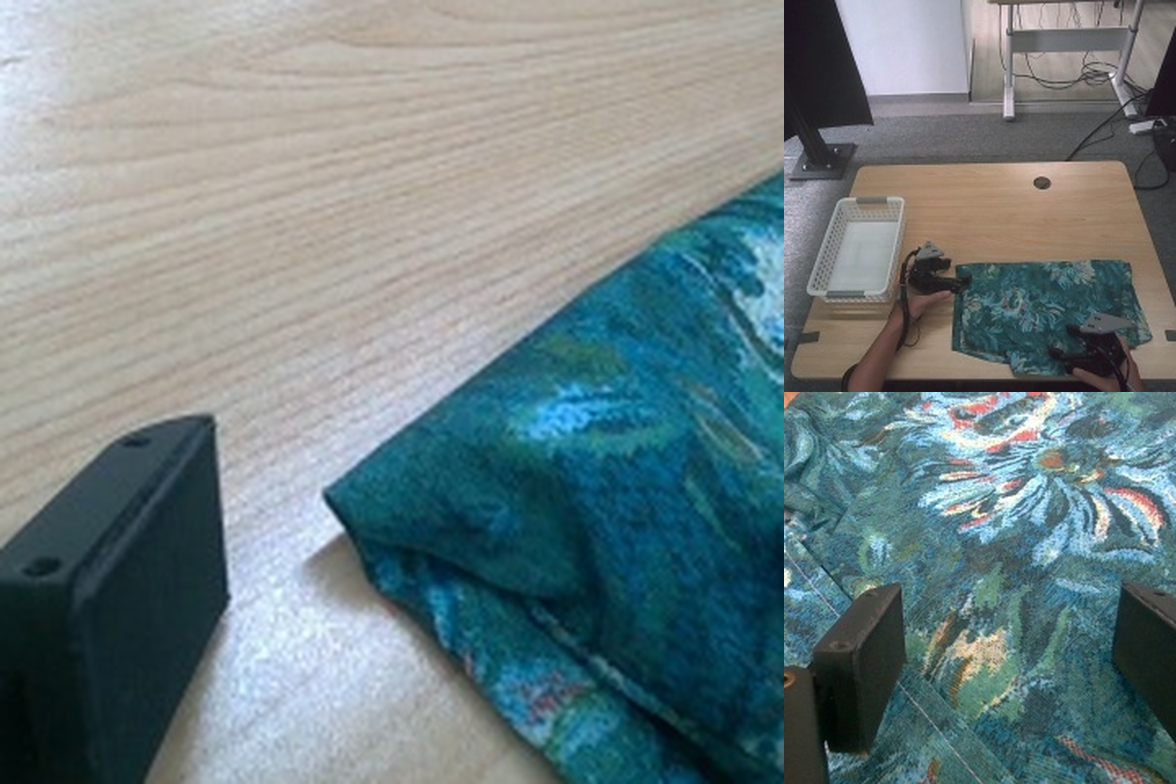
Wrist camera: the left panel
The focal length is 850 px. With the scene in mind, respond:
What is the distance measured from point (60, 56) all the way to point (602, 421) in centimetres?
12.2

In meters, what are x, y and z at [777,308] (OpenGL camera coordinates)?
(0.062, 0.014, -0.133)

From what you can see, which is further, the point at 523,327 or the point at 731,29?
the point at 731,29

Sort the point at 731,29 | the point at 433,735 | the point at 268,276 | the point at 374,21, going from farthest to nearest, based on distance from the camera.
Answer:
the point at 731,29 > the point at 374,21 > the point at 268,276 > the point at 433,735

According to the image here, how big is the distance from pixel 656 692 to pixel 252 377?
7.0 centimetres

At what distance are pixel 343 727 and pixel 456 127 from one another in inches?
4.65

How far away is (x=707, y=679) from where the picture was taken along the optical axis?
0.323ft

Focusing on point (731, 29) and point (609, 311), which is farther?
point (731, 29)

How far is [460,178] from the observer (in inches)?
6.34

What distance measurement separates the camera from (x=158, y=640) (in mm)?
74

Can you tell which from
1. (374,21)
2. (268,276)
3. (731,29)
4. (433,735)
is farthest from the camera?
(731,29)

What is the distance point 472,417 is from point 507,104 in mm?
97

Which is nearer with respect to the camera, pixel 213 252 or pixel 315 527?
pixel 315 527

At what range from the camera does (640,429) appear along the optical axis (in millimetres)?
106

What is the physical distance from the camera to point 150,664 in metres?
0.07

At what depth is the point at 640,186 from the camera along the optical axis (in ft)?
0.56

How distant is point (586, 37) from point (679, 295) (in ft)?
0.33

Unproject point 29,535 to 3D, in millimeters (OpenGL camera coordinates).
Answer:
(-29, -11, -69)

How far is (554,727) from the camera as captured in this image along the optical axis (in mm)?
100

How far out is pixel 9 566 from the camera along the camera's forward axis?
64 millimetres

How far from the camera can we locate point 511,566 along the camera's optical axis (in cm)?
10.5

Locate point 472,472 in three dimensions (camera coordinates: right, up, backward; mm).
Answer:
(10, -10, -105)

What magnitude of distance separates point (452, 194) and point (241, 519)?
0.08 m
